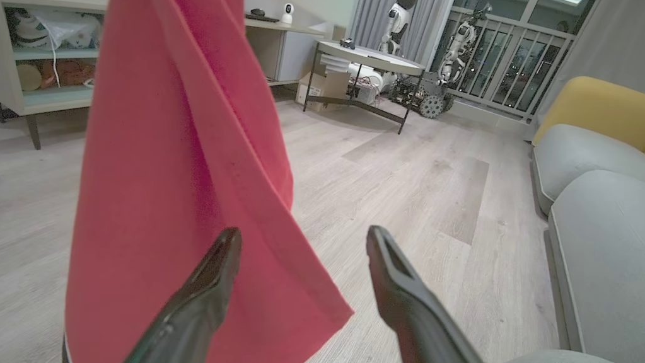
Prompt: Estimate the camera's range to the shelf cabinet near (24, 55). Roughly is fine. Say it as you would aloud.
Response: One hundred eight centimetres.

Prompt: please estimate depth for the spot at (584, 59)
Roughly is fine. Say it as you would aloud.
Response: Two hundred ninety-nine centimetres.

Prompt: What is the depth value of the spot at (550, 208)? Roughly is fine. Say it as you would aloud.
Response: One hundred sixty-one centimetres.

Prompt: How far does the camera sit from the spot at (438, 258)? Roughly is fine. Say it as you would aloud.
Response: One hundred sixteen centimetres.

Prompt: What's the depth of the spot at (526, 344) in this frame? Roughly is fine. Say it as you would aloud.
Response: Eighty-nine centimetres.

